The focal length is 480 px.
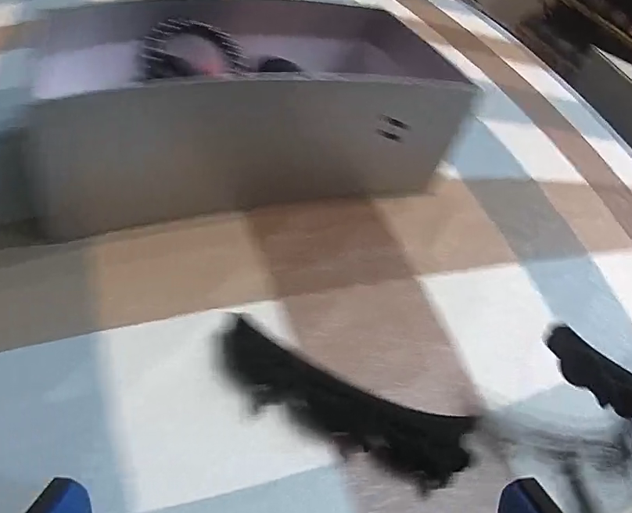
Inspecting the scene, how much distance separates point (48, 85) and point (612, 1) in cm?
166.4

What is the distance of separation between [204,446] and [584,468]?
14.7 centimetres

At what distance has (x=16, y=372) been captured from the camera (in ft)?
0.43

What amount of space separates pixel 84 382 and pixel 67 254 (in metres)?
0.06

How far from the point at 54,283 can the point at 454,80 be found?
19.2 centimetres

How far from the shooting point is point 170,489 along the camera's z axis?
0.399 ft

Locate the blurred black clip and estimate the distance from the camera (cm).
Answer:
[341,414], 14.7 cm

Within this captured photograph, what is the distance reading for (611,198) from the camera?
312 mm

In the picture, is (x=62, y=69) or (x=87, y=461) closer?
(x=87, y=461)

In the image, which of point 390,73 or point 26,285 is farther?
point 390,73

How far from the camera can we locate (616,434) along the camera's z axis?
0.565 feet

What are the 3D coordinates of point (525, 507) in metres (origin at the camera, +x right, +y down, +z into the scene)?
(0.047, 0.053, 0.088)

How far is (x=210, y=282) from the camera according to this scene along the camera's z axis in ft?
0.57

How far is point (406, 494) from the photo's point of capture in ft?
0.45

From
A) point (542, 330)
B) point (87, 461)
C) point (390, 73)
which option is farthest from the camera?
point (390, 73)

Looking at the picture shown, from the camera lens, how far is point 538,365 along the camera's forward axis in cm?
18.6

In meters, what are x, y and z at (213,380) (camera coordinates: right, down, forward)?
(-0.033, 0.039, 0.148)

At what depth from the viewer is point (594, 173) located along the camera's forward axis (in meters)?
0.33
